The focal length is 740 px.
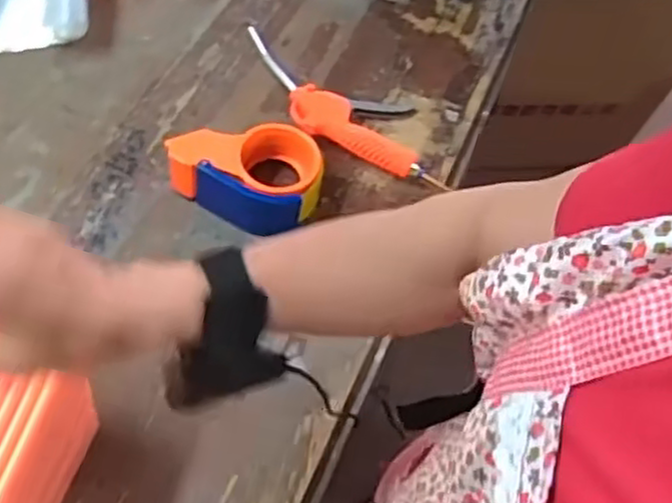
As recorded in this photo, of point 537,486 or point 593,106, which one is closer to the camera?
point 537,486

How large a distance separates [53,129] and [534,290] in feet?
1.966

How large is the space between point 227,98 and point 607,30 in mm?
863

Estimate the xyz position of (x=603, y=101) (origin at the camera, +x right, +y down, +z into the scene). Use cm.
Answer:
(51.1, -29.2, 148.3)

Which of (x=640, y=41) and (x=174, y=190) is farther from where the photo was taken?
(x=640, y=41)

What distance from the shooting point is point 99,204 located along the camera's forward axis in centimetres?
70.3

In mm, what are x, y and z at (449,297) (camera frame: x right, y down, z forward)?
(62, 25, 423)

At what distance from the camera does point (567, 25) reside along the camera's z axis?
1.332 meters

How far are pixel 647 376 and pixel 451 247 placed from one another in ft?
0.547

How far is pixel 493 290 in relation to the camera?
31.4 centimetres

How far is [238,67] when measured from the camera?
2.606 feet

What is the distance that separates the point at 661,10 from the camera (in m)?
1.352

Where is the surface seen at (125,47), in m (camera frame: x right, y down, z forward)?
(-0.232, -0.226, 0.787)

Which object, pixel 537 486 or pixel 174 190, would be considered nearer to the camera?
pixel 537 486

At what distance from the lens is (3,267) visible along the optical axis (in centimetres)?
34.4

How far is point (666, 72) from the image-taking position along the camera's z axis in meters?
1.461

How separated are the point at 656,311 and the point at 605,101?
1330mm

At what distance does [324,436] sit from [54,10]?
0.527 m

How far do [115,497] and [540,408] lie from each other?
409 millimetres

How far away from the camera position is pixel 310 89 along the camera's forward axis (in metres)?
0.748

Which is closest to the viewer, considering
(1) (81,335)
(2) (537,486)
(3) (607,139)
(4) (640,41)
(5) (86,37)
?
(2) (537,486)

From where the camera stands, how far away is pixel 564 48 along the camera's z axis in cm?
137.4

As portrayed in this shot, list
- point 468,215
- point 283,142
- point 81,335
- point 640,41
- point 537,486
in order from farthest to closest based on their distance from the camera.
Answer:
point 640,41
point 283,142
point 468,215
point 81,335
point 537,486
